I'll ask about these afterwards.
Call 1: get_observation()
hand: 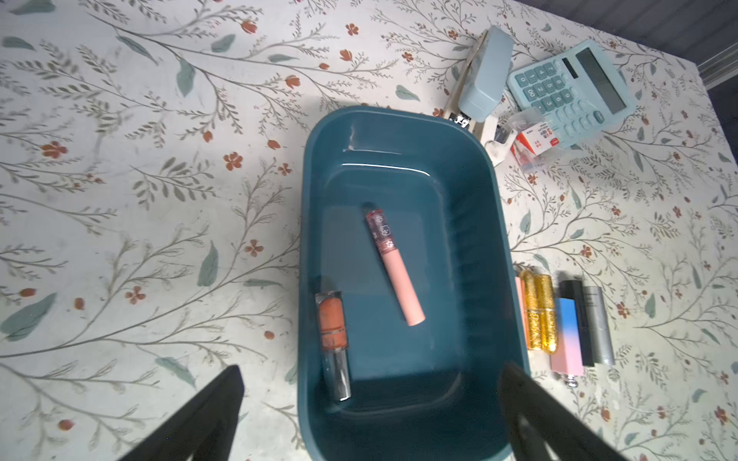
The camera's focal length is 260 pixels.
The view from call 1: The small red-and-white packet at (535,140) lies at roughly 31.2 cm from the camera.
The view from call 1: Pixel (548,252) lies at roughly 30.6 cm from the camera.
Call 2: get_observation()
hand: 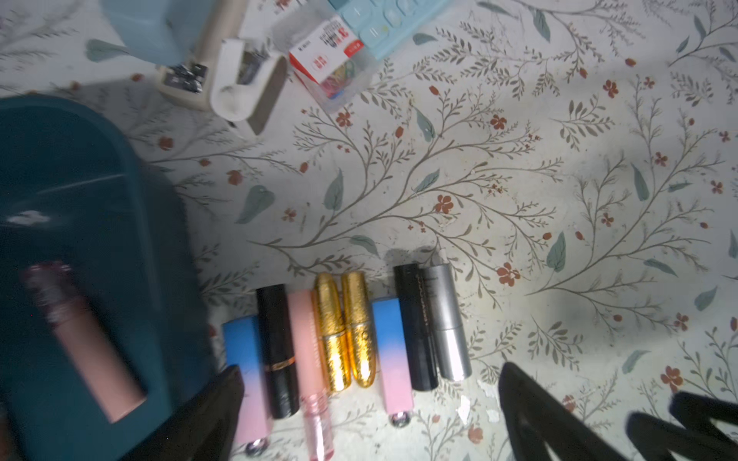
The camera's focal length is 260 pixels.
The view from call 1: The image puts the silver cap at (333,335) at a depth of 20.0 cm.
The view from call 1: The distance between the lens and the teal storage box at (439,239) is 26.7 cm.
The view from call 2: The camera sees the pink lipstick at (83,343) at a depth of 15.8 cm.
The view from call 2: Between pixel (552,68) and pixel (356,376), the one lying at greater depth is pixel (552,68).
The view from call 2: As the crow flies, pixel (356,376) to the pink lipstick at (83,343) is 17.0 cm.
